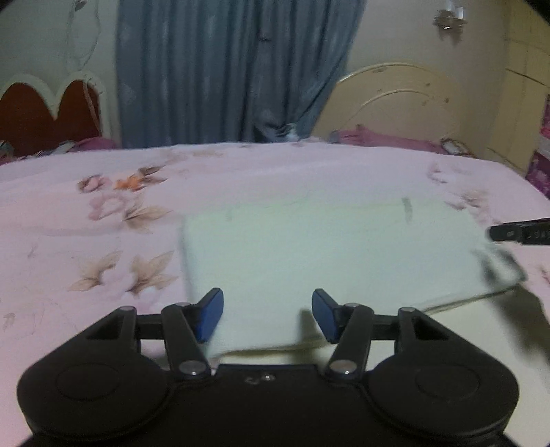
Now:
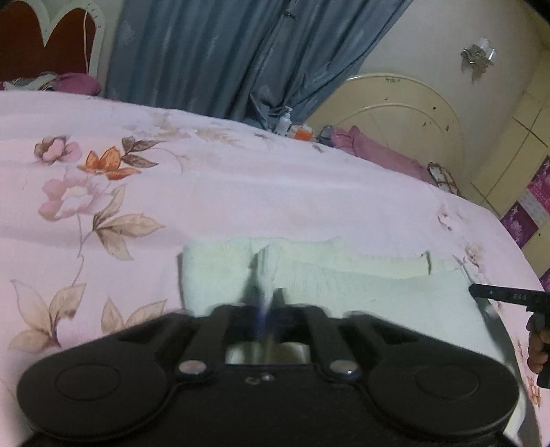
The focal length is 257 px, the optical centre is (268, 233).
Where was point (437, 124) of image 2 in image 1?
[436, 99]
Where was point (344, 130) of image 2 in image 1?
[350, 131]
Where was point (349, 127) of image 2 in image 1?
[354, 126]
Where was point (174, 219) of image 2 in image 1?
[179, 206]
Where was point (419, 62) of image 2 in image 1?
[398, 44]
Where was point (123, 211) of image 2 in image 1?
[144, 206]
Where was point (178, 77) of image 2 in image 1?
[185, 121]
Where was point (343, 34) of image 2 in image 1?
[319, 41]
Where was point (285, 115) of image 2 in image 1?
[290, 132]
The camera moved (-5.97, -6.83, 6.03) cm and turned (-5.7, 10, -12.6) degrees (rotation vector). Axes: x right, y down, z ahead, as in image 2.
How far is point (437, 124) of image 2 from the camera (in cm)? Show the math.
Same point in image 1: (436, 99)
Lens distortion: too large to triangulate
Depth by eye ~ 155.5 cm
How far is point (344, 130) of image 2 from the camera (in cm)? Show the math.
Same point in image 1: (350, 131)
Lens distortion: too large to triangulate
Depth by eye ~ 149.0 cm
